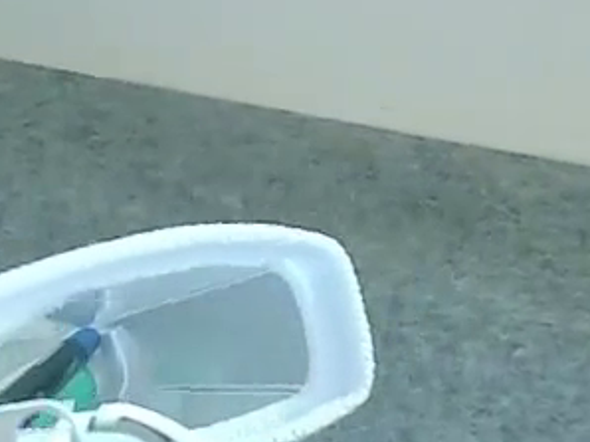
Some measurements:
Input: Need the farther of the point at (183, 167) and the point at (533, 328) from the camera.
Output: The point at (183, 167).
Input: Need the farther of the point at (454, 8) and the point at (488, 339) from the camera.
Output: The point at (454, 8).
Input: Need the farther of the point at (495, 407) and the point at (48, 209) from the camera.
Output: The point at (48, 209).
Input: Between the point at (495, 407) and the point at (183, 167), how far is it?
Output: ~8.1 in.
